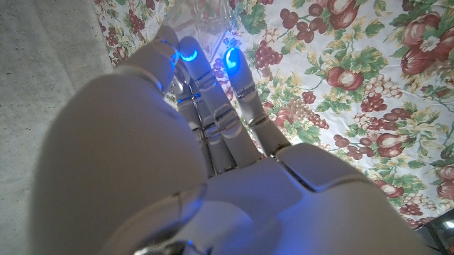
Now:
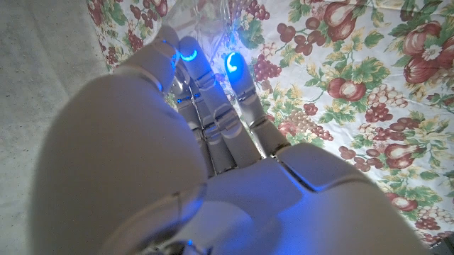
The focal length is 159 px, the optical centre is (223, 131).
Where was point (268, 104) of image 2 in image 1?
[268, 91]
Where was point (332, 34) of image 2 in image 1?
[334, 22]
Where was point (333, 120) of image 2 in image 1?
[330, 109]
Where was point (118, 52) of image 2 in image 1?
[118, 33]
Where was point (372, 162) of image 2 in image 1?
[364, 151]
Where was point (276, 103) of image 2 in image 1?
[275, 90]
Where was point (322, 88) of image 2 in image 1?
[321, 77]
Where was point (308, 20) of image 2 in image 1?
[311, 6]
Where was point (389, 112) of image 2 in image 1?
[383, 102]
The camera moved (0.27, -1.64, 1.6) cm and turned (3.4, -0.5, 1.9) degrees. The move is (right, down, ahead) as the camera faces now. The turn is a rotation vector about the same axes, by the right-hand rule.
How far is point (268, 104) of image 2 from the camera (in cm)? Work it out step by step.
Same point in image 1: (268, 91)
Lens distortion: small
Without the rotation = (268, 91) rotated by (-3.4, 0.5, -1.9) degrees = (268, 99)
Parallax in y = 99 - 104 = -5 px, too small to triangulate
Depth by eye: about 58.7 cm
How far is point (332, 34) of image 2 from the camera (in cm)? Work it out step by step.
Same point in image 1: (334, 22)
Lens distortion: small, but non-square pixels can throw off triangulation
Depth by eye: about 43.2 cm
